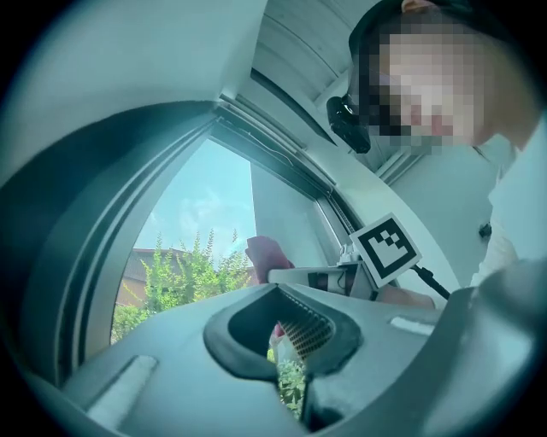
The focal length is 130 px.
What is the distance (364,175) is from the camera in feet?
2.04

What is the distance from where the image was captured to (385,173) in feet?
4.62

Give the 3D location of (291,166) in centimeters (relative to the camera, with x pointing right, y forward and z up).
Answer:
(8.0, 53.5, 23.4)

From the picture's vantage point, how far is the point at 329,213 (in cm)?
66.2

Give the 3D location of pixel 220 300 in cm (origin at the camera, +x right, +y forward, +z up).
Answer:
(-3.5, 7.3, -5.3)

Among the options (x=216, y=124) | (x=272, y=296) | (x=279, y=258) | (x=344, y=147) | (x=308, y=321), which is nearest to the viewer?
(x=308, y=321)

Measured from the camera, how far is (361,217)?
1.923 feet

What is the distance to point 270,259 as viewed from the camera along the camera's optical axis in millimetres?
193

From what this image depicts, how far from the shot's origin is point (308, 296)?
0.08 metres

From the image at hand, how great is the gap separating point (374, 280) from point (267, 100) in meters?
1.25

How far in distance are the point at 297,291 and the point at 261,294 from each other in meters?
0.03

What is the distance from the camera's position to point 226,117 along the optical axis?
0.36 meters

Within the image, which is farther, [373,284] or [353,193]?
[353,193]

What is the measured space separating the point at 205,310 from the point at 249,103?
119.1cm

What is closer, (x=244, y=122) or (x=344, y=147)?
(x=244, y=122)

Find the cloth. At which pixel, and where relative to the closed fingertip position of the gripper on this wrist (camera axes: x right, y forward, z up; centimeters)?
(265, 252), offset (-2.1, 8.7, 0.2)

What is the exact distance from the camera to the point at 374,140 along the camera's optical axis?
1.46m

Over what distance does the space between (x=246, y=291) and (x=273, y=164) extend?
0.54m
